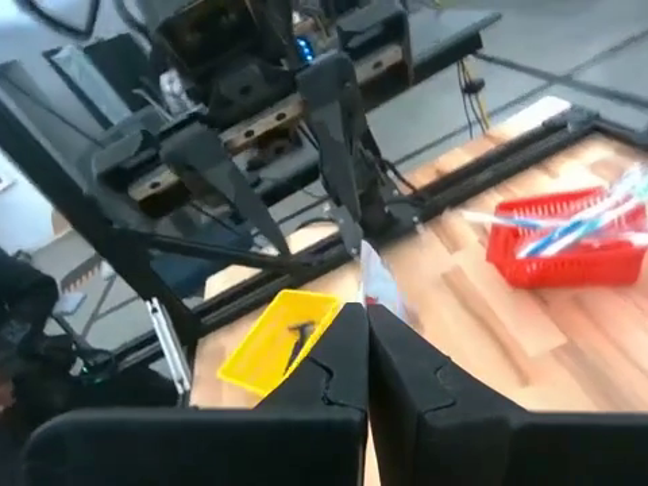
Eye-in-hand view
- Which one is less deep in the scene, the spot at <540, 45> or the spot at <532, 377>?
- The spot at <532, 377>
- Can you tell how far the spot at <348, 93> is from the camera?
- 23.3 centimeters
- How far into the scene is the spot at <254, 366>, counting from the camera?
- 58.0 centimeters
